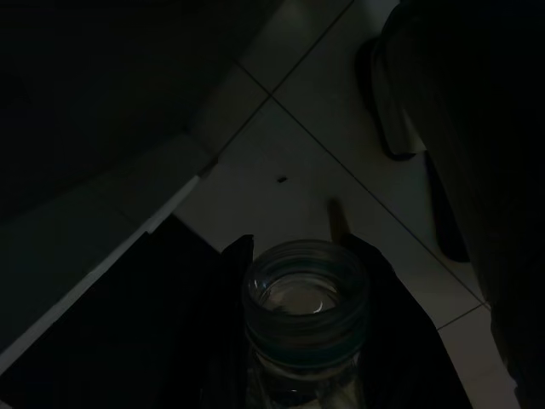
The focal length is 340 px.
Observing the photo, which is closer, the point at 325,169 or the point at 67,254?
the point at 67,254

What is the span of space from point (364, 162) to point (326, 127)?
0.09m

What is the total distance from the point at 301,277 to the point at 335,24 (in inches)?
20.63

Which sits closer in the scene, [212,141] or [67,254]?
[67,254]

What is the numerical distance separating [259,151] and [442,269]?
1.341ft

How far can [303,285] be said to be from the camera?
90mm

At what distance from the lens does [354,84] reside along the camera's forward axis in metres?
0.56

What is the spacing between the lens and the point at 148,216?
395 millimetres

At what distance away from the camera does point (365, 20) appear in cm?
51.3

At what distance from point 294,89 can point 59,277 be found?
443mm

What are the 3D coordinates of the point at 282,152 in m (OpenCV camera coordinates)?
(0.015, -0.086, 0.626)

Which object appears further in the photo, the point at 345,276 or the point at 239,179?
the point at 239,179

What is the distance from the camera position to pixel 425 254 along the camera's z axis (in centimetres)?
64.5

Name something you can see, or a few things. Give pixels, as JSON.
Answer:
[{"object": "clear jar", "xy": [304, 306]}]

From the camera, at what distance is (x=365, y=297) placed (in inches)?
2.89

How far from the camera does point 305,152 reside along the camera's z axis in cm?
61.9

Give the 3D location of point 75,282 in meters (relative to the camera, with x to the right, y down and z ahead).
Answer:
(-0.158, 0.066, 0.273)

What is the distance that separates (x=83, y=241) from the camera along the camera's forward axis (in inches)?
12.10
